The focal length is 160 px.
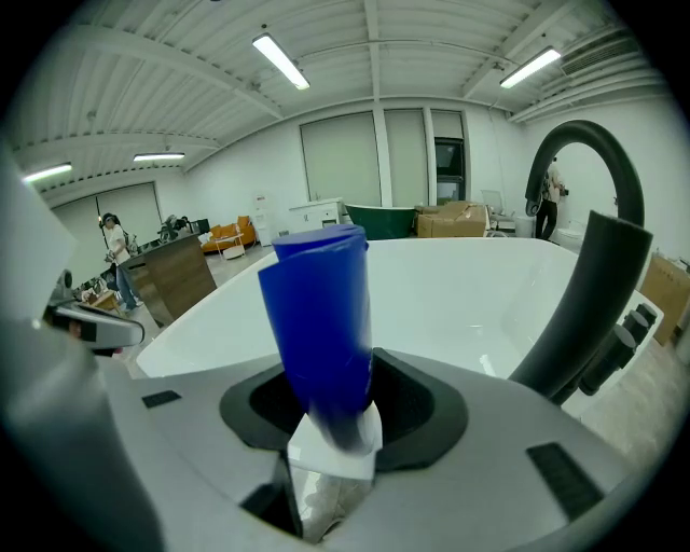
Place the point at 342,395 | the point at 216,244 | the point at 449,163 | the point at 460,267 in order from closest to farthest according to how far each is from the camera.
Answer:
the point at 342,395
the point at 460,267
the point at 449,163
the point at 216,244

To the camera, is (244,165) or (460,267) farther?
(244,165)

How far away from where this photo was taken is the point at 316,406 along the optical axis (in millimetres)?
63

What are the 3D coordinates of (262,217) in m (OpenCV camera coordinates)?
(-1.807, -1.289, 3.228)

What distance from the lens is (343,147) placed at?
274.3cm

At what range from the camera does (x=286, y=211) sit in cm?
339.6

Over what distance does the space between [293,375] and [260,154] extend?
4372 millimetres

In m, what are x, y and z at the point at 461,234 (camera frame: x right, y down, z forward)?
(1.430, -0.512, 1.720)

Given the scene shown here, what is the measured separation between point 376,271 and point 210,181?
205.21 inches

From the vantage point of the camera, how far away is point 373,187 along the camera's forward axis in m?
3.006

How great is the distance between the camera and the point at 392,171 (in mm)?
2787

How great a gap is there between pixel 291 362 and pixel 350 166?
3607 mm

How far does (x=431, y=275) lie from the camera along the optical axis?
0.668 meters

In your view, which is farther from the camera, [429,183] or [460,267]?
[429,183]

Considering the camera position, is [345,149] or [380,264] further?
[345,149]

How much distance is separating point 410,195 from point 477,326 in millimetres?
2974

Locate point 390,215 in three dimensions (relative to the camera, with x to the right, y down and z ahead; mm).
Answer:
(753, -1012, 2552)

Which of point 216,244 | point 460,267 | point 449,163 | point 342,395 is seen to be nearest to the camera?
point 342,395

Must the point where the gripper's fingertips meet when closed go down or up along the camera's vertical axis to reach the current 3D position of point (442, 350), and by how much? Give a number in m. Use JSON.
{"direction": "down", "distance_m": 0.283}

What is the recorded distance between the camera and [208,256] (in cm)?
348.0

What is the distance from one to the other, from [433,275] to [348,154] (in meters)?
3.231

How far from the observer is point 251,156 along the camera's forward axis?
115.36 inches

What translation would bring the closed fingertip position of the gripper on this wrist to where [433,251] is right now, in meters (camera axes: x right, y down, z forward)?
(0.384, -0.157, 0.533)

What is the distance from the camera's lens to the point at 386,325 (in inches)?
30.33

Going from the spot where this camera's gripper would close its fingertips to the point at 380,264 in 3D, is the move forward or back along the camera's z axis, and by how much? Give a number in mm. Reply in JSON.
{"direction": "forward", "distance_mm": 584}

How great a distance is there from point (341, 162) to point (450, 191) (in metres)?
2.293

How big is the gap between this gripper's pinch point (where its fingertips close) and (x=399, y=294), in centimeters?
66.5
